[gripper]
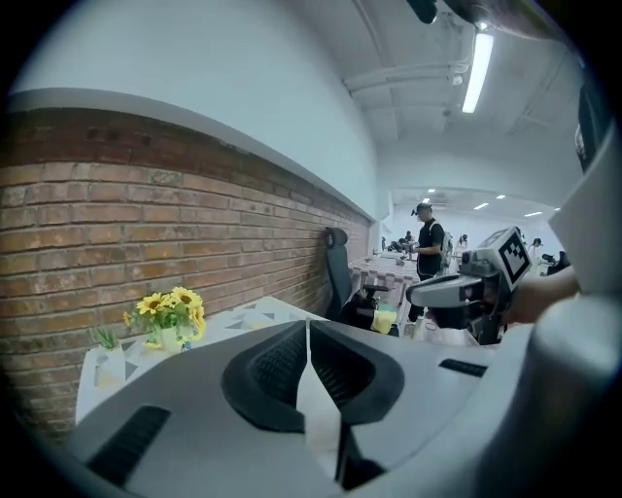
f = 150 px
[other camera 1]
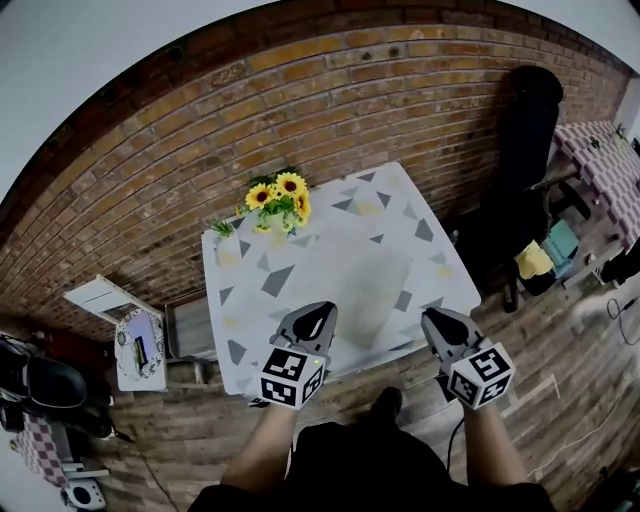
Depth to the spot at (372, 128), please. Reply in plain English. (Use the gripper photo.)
The depth of the spot at (372, 128) is 6.8 feet.

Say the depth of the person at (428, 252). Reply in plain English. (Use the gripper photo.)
The person at (428, 252) lies at roughly 4.7 feet from the camera.

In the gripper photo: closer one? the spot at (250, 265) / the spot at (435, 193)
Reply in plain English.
When the spot at (250, 265) and the spot at (435, 193) are compared by distance to the camera, the closer is the spot at (250, 265).

